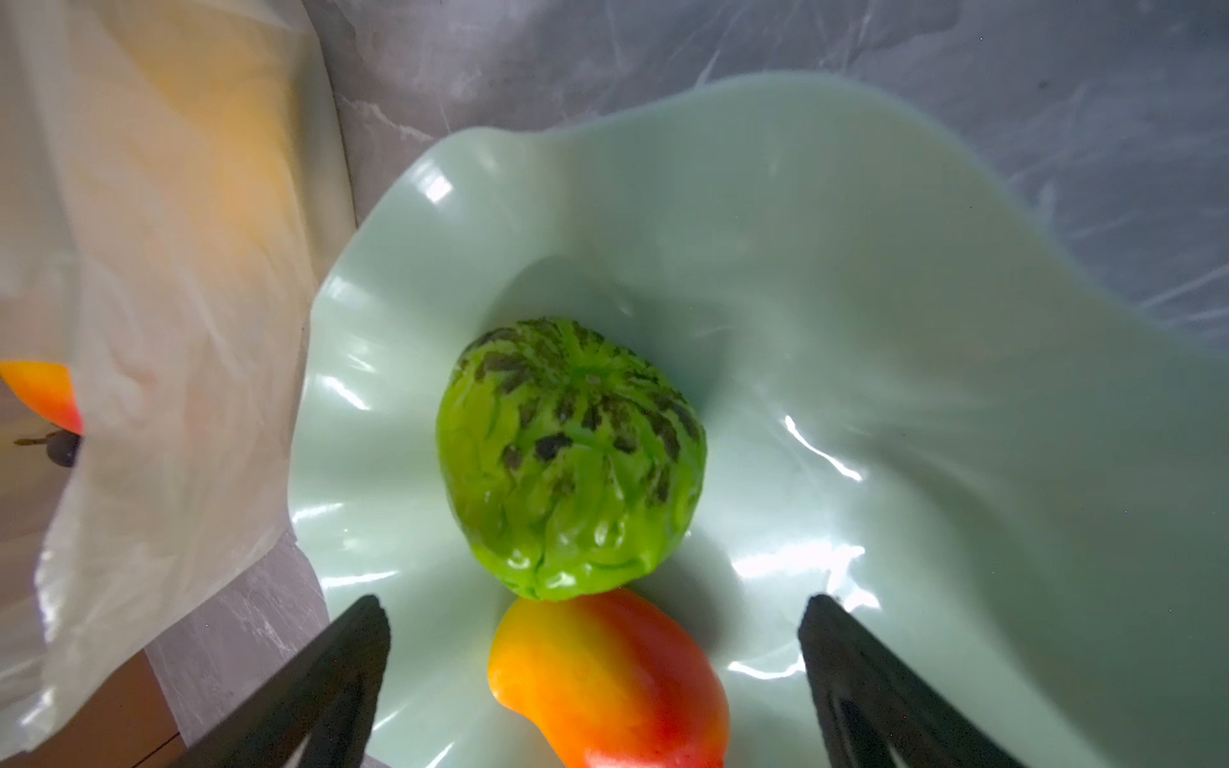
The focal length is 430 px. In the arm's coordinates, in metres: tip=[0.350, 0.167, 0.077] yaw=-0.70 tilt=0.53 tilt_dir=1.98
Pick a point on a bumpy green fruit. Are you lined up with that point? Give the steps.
Bumpy green fruit: at (572, 459)
Going straight down, the gripper lands at: (605, 603)
Gap right in the image ~ -0.005 m
Gap up in the image ~ 0.034 m
Image right, in the arm's axes = (cos(yaw), sin(yaw)) = (cos(-0.70), sin(-0.70)) = (0.765, -0.644)
Image up, in the arm's axes = (-sin(yaw), cos(yaw)) = (0.644, 0.765)
Move = gap right * image right + gap up * image up = -0.005 * (0.765, -0.644) + 0.034 * (0.644, 0.765) = (0.018, 0.029) m
New position = tip + move = (0.350, 0.167) + (0.018, 0.029) = (0.368, 0.196) m
Length of the move = sqrt(0.018**2 + 0.029**2) = 0.034 m
Lined up (within 0.02 m)? 0.034 >= 0.02, so no
